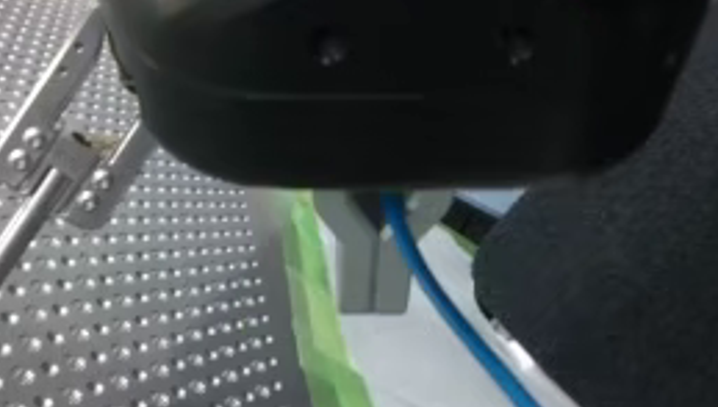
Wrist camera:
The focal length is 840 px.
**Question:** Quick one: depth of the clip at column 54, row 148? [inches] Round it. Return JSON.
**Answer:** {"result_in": 8}

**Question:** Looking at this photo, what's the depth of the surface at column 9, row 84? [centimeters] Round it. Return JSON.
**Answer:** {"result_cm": 51}

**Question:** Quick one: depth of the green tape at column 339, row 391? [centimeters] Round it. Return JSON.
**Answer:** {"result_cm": 47}

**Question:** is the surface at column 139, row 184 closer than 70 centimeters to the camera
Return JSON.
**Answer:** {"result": true}

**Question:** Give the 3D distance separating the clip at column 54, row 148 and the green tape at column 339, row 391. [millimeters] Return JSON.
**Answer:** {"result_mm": 296}

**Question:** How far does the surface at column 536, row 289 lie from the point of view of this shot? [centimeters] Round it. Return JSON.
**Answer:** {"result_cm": 88}

